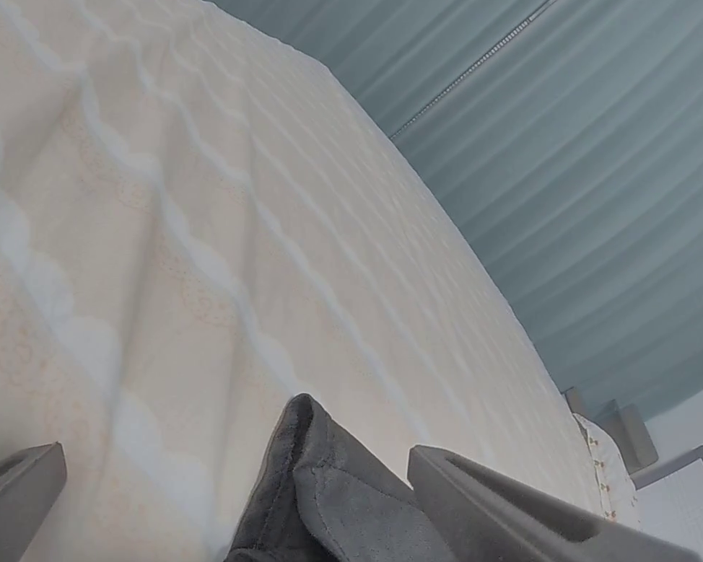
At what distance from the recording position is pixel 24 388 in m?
0.071

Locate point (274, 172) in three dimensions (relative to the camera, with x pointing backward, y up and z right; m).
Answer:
(-0.277, 0.084, -0.056)

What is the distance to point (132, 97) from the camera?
17.8cm

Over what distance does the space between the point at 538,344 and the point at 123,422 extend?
170.2cm

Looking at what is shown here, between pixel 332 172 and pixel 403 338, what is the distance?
0.199m

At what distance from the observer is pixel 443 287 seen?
0.518 metres

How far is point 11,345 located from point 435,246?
62.5 cm

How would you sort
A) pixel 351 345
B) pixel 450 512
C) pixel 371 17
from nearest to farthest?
pixel 450 512 → pixel 351 345 → pixel 371 17

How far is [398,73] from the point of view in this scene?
4.178 feet

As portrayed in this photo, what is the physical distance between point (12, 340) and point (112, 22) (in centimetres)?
27.2

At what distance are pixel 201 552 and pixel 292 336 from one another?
10.9 centimetres

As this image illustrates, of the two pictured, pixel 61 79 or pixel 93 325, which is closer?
pixel 93 325

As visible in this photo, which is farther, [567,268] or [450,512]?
[567,268]

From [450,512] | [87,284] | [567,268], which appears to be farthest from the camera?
[567,268]

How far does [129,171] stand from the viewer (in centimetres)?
14.6

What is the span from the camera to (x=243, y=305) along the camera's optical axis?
164 millimetres

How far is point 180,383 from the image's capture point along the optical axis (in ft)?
0.378

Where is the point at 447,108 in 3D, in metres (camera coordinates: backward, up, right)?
(-1.294, 0.598, 0.365)

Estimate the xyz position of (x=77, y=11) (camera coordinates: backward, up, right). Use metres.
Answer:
(-0.180, 0.198, -0.180)

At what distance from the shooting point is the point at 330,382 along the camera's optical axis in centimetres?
19.1

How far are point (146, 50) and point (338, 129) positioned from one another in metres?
0.382

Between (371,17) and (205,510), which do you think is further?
(371,17)

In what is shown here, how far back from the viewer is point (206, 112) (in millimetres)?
242
